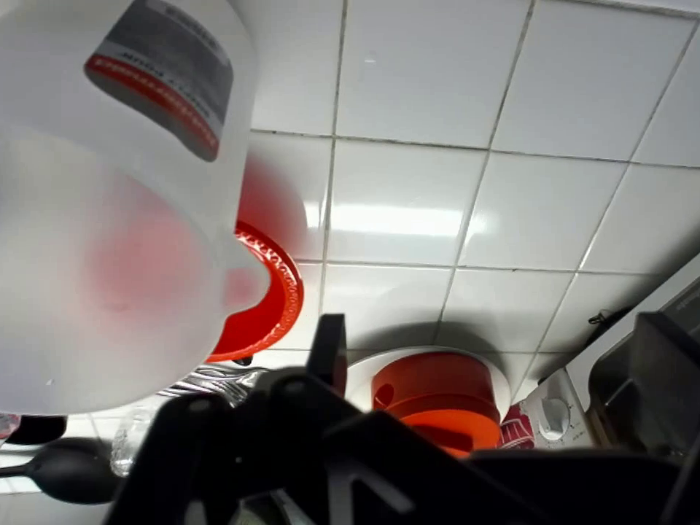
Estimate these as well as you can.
Question: For the jar at pixel (67, 291) and the surface at (567, 225), whose distance to the camera is larger?
Answer: The surface at (567, 225)

Question: Find the distance between the surface at (567, 225) and the jar at pixel (67, 291).
Answer: 36.0 cm

Question: Looking at this photo, what's the depth of the surface at (660, 134)?
Answer: 37.7 cm

